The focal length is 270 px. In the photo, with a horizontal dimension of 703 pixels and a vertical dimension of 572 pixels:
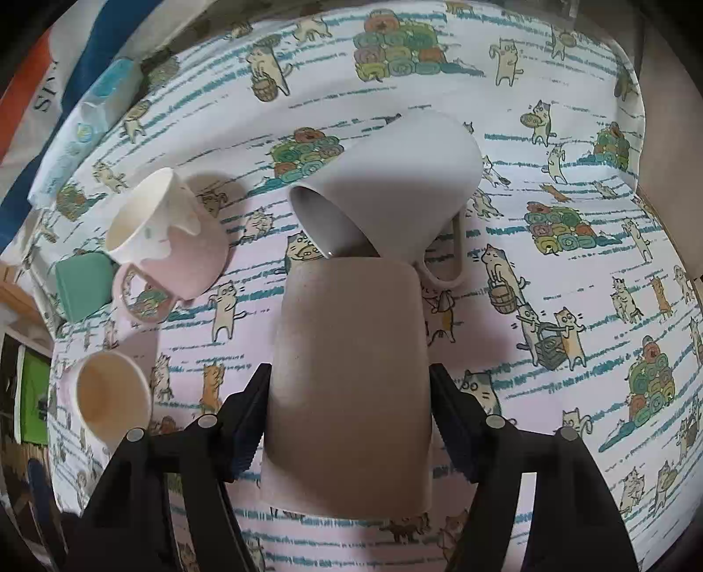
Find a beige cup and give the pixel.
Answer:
[346, 383]

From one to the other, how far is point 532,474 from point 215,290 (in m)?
0.270

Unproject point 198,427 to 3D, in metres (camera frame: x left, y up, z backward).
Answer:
(0.048, -0.041, -0.068)

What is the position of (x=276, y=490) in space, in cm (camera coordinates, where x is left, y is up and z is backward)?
(2.6, -6.7, -7.4)

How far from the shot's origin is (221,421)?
0.073 m

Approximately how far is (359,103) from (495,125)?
135 millimetres

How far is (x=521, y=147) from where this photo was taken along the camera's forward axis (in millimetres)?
209

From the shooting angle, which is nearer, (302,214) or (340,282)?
(340,282)

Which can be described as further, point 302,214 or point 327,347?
point 302,214

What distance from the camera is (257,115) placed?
0.173 m

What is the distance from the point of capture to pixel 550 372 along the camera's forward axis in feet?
0.426

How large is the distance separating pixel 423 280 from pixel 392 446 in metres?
0.118

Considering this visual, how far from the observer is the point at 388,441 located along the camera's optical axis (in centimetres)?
8.0

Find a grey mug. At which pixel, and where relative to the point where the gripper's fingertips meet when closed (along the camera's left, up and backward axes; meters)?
[396, 184], offset (-0.020, 0.090, 0.008)

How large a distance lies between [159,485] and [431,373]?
0.108m

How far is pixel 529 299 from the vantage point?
0.504 ft

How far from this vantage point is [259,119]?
0.579ft

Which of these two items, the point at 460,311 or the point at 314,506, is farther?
the point at 460,311

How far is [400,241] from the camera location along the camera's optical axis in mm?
123
